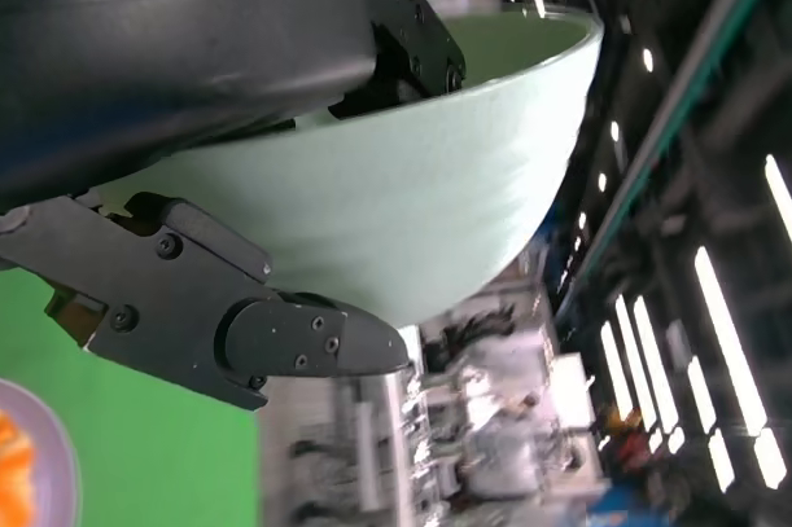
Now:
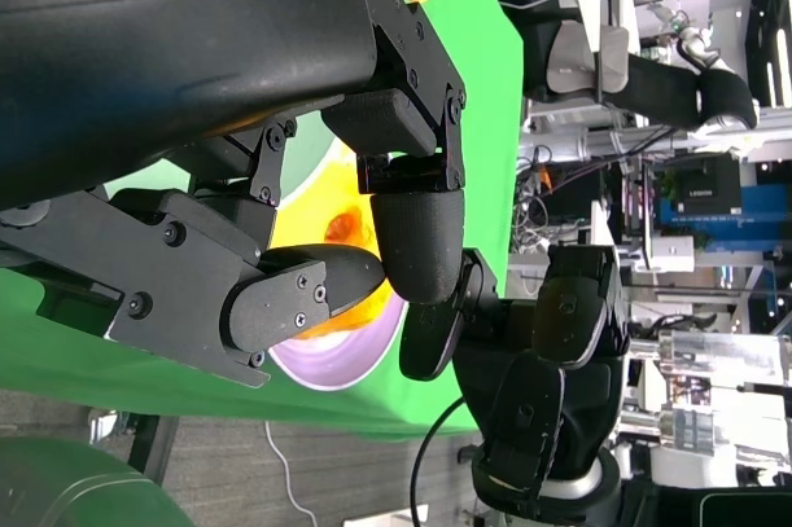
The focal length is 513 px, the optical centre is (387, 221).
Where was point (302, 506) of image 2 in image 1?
out of view
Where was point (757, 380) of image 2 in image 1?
[528, 391]
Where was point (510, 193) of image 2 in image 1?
hidden
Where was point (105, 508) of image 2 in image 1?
out of view
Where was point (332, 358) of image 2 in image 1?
out of view
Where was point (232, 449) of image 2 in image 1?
out of view
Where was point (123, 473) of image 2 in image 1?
out of view
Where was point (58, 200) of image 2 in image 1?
on the gripper
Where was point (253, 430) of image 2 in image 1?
out of view
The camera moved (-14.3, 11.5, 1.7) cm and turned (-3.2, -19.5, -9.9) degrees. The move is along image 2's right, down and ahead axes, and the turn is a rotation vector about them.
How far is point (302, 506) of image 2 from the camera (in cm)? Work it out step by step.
Match in image 1: out of view, so can't triangulate
Depth by eye: about 133.0 cm
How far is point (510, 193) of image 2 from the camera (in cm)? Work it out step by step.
Match in image 1: hidden, so can't triangulate
Depth by eye: about 76.2 cm
